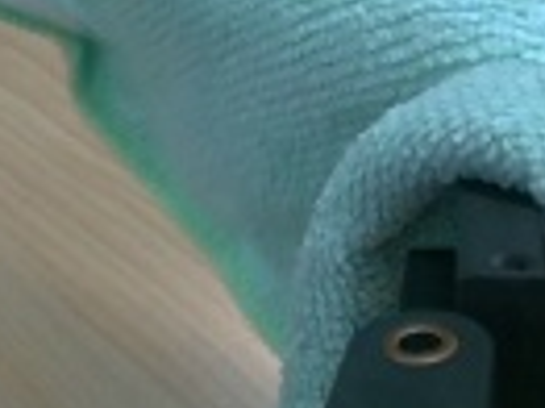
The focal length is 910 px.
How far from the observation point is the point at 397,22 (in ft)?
0.292

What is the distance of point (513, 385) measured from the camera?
0.240ft

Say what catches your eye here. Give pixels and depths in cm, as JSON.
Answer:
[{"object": "towel", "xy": [322, 22], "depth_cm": 9.5}]

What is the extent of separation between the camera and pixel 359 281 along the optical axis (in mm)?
93

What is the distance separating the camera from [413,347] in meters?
0.068

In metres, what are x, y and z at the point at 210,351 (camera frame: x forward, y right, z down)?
(0.296, -0.017, 0.045)

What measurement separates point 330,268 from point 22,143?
0.316 metres

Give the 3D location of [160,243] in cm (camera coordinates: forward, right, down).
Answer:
(33.5, -3.7, 1.3)

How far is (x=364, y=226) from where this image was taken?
3.48 inches

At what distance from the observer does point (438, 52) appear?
0.087 meters

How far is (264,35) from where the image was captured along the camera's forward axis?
0.103 metres

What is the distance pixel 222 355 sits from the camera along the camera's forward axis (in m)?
0.294
